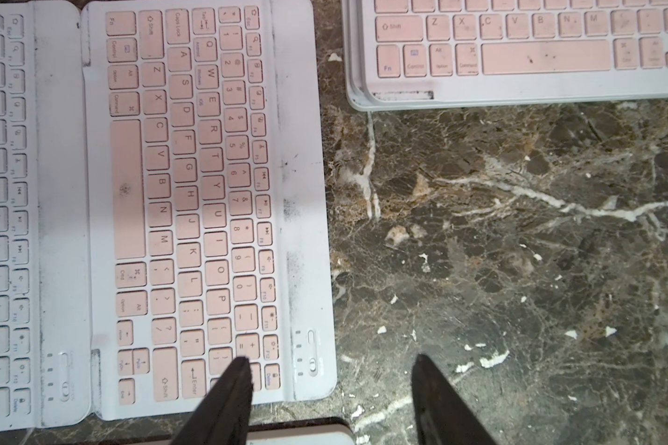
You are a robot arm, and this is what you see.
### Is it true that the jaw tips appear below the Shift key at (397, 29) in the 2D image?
Yes.

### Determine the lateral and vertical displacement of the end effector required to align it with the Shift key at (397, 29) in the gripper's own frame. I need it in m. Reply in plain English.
The in-plane displacement from the gripper axis to the Shift key at (397, 29) amounts to 0.044 m right and 0.086 m up.

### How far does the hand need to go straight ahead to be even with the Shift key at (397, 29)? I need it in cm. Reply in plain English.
Along the gripper's pointing direction, the Shift key at (397, 29) lies ahead of the fingertips by 16.6 cm.

